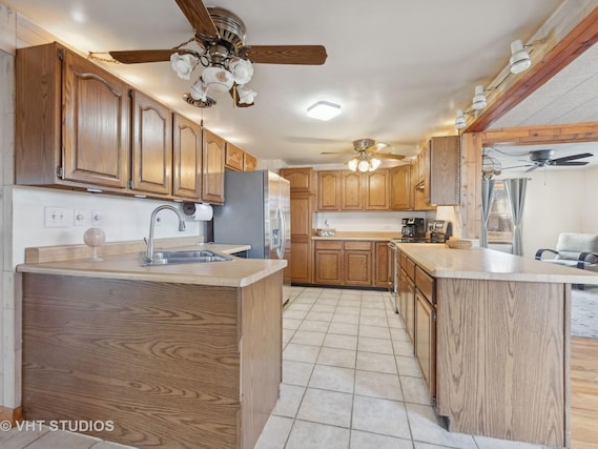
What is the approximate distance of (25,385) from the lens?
1.50m

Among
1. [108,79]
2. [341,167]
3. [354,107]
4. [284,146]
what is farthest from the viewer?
[341,167]

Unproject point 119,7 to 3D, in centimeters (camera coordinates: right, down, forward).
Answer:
(-96, -116, 143)

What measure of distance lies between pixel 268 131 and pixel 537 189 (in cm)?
569

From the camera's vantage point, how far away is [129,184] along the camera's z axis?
180 cm

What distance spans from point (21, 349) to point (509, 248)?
7127 mm

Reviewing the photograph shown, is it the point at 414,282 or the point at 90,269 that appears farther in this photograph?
the point at 414,282

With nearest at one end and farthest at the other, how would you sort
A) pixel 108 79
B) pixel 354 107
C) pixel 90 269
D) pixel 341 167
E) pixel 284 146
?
1. pixel 90 269
2. pixel 108 79
3. pixel 354 107
4. pixel 284 146
5. pixel 341 167

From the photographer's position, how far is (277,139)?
3.64 metres

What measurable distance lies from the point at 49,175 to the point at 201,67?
125cm

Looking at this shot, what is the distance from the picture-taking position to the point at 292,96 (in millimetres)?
2403

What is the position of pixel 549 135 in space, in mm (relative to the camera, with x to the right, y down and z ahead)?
(2408, -860, 2562)

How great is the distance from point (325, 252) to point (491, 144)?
8.89ft

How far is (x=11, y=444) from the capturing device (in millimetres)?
1341

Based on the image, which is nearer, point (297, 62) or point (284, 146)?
point (297, 62)

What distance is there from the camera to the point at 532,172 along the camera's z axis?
5.44m

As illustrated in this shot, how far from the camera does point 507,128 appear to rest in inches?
103

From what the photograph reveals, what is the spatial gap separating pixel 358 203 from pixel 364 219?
17.2 inches

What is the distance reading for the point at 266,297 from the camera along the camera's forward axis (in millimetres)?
1450

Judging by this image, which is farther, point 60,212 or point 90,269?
point 60,212

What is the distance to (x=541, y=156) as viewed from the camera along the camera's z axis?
146 inches

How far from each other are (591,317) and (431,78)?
11.3 ft

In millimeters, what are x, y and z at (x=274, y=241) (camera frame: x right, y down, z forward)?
(-290, 201, 3207)
